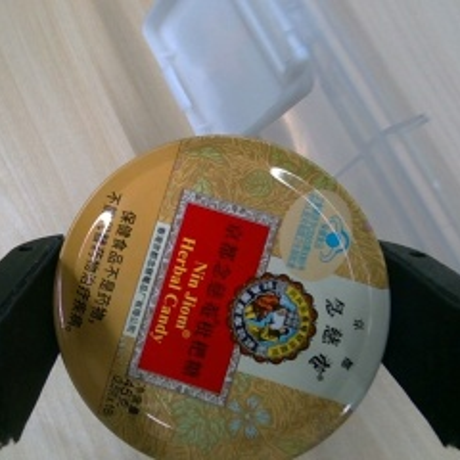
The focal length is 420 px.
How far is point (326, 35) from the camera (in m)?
0.228
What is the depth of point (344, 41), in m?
0.227
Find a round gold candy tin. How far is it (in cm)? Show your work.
Pixel: (221, 315)
Opposite edges: (56, 297), (388, 297)
Span in the image = 388 - 56 = 332 px
Actual span ~ 5.9 cm
Distance from the camera = focal length * actual span / span in the image = 420 * 5.9 / 332 = 7.5 cm
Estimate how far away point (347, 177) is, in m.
0.215
